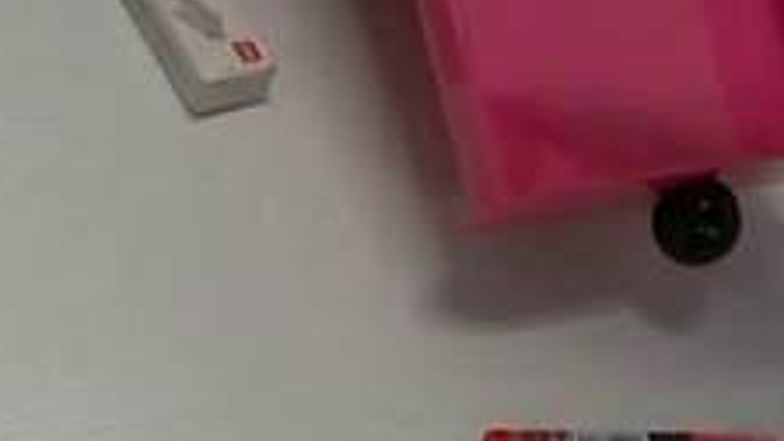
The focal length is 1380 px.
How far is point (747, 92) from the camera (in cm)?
51.0
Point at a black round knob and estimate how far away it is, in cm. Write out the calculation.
Pixel: (694, 218)
Endpoints: (652, 222), (740, 222)
Apparent size = 740 − 652 = 88 px
Actual size ≈ 2.9 cm
Depth = focal length × actual size ÷ apparent size = 1380 × 2.9 ÷ 88 = 45.5 cm
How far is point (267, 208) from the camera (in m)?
0.449
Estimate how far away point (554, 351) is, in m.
0.469
